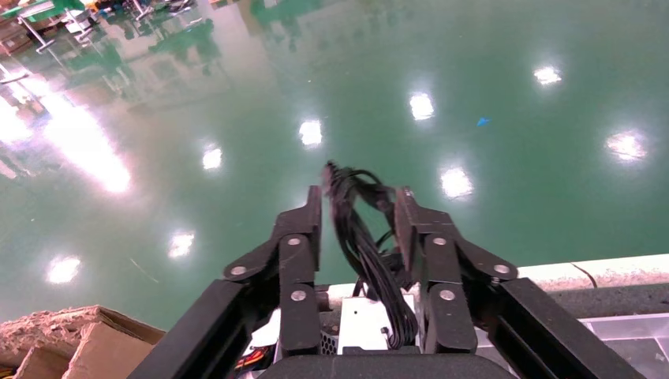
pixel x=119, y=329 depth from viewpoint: 351 mm
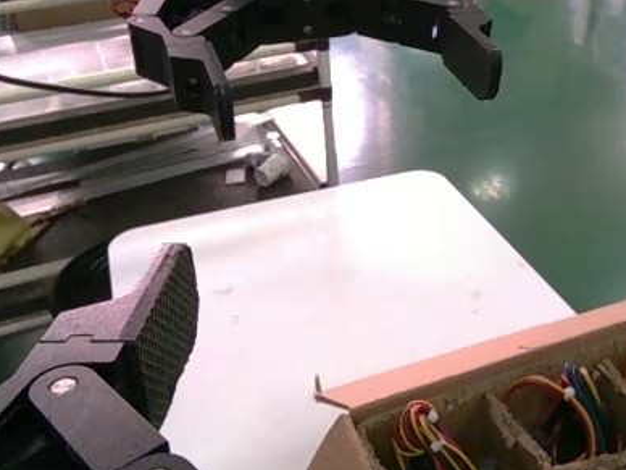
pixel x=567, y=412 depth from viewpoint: 464 mm
